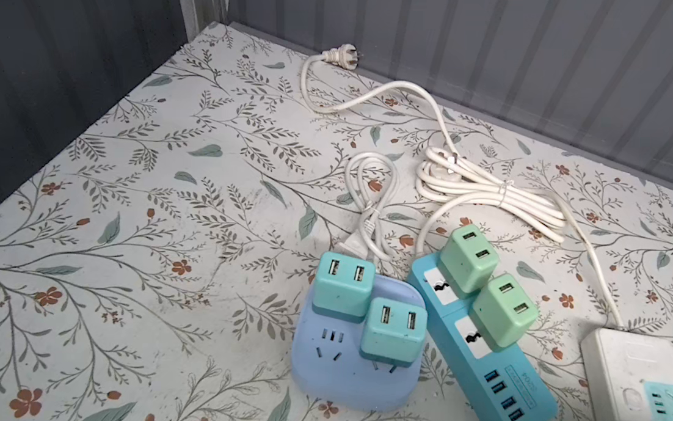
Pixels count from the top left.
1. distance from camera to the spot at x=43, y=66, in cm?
45.7 cm
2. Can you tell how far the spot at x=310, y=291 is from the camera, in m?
0.331 m
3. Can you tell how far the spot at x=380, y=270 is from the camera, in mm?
382 mm
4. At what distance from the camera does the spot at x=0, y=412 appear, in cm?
29.3 cm
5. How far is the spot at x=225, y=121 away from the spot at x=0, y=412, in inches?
12.1 in
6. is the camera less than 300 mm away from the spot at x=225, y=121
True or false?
False
